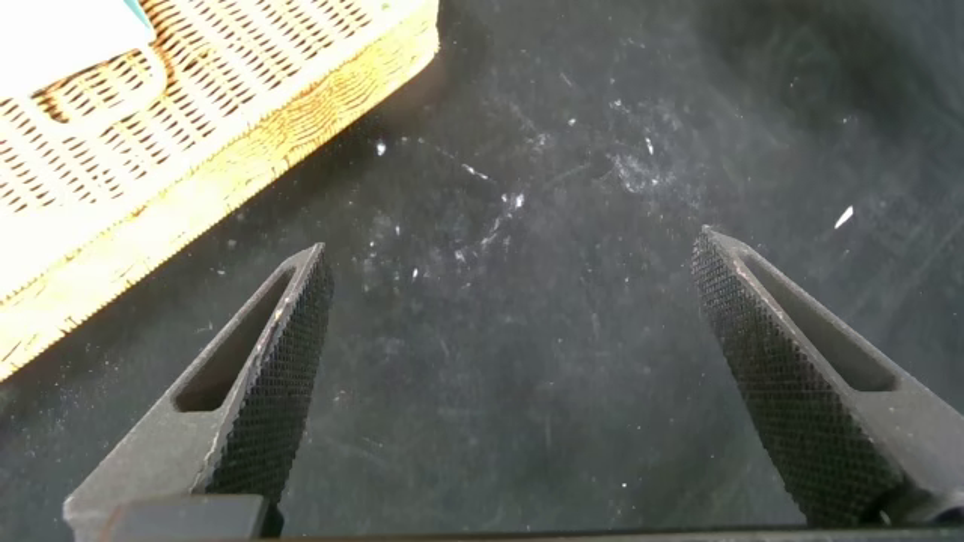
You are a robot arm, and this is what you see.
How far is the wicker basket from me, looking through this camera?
Roughly 26.8 cm.
